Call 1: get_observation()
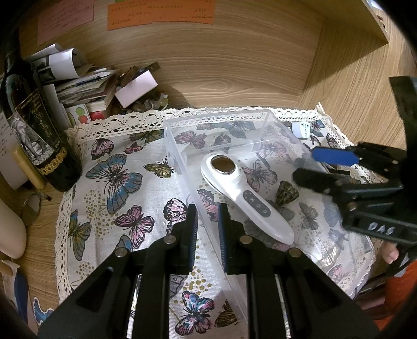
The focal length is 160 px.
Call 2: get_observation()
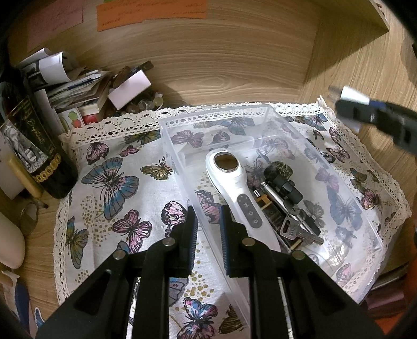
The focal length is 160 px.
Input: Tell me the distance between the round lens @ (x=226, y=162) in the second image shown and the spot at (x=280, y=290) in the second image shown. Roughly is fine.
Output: 16 cm
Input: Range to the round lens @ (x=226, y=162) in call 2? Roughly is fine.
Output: 19 cm
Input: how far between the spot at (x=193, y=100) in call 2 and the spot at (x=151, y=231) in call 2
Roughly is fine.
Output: 30 cm
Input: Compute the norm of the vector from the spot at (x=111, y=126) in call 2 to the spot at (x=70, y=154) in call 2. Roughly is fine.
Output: 9 cm
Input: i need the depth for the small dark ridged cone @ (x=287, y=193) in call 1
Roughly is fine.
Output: 21 cm
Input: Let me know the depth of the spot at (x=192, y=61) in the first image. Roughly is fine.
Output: 28 cm
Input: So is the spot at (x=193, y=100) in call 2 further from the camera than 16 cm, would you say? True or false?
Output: true
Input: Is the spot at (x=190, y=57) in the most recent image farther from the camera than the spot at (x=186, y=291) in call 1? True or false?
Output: true
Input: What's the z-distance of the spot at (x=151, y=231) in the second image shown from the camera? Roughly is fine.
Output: 16 cm
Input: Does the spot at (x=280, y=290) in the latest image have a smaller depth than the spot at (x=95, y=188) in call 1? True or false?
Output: true
